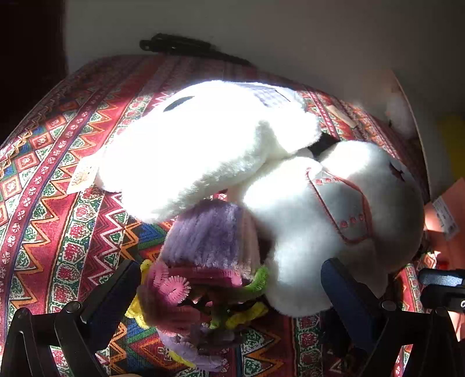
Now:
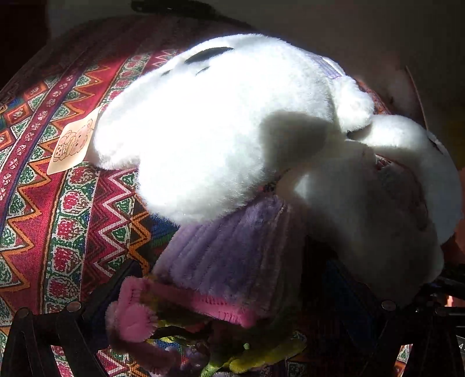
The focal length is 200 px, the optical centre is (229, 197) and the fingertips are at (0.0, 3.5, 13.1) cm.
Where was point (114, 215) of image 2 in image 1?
[113, 224]
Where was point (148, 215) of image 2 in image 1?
[138, 225]
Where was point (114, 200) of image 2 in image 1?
[114, 213]
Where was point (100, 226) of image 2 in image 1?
[102, 230]
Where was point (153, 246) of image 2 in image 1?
[139, 248]
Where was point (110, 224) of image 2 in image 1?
[109, 229]
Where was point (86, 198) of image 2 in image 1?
[93, 210]
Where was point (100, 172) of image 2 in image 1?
[105, 192]
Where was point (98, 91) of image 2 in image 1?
[108, 127]
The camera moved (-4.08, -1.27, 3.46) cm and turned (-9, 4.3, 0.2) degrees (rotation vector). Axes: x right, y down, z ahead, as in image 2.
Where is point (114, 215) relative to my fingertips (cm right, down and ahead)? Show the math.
Match in image 1: (113, 224)
Lens distortion: too large to triangulate
Depth ≈ 12.2 cm
Right of the camera ≈ -7.9 cm
Down from the camera ≈ 1.3 cm
Offset = (right, down, depth) − fingertips = (-7.9, 1.3, 12.2) − (0.0, 3.5, 13.1) = (-7.9, -2.2, -0.9) cm
Between the fingers? no
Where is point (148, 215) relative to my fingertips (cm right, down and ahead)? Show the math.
Match in image 1: (138, 225)
Lens distortion: too large to triangulate
Depth ≈ 13.1 cm
Right of the camera ≈ -5.6 cm
Down from the camera ≈ 1.3 cm
Offset = (right, down, depth) − fingertips = (-5.6, 1.3, 13.1) − (0.0, 3.5, 13.1) = (-5.6, -2.2, 0.0) cm
Between the fingers? no
